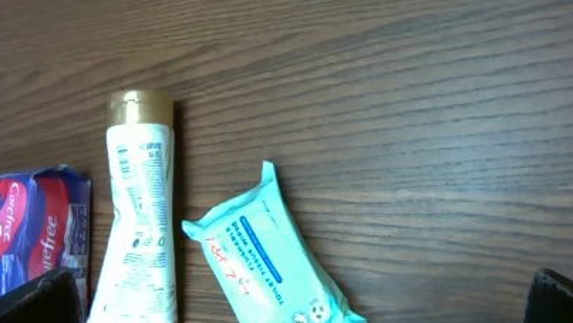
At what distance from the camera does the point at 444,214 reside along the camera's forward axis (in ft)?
0.952

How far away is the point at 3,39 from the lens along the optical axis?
1.501 feet

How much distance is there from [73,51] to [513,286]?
0.401m

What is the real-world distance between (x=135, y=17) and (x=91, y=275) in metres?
0.218

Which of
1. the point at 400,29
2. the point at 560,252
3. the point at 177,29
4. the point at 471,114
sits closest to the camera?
the point at 560,252

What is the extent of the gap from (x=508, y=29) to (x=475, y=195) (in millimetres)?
110

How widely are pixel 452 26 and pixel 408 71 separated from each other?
1.66 inches

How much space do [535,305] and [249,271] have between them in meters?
0.231

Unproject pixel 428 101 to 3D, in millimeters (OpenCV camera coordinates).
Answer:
(94, -40, 301)

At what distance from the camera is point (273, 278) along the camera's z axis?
0.983ft

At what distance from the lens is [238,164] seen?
1.137 feet

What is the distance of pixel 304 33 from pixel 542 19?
160 mm

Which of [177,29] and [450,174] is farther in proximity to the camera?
[177,29]

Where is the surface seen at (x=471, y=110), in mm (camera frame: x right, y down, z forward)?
(119, -33, 291)

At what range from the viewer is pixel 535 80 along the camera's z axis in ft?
0.915

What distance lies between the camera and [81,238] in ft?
1.214

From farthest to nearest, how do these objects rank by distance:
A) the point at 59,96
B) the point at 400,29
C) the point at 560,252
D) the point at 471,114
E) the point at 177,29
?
the point at 59,96 > the point at 177,29 > the point at 400,29 > the point at 471,114 > the point at 560,252

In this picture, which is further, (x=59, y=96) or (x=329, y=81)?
(x=59, y=96)

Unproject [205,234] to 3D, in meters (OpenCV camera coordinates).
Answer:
(-0.055, 0.049, 0.324)

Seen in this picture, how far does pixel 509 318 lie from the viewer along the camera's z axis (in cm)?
27.2

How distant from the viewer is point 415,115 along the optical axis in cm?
30.3

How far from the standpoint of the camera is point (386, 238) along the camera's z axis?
0.302 meters

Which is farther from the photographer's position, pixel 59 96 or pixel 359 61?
pixel 59 96
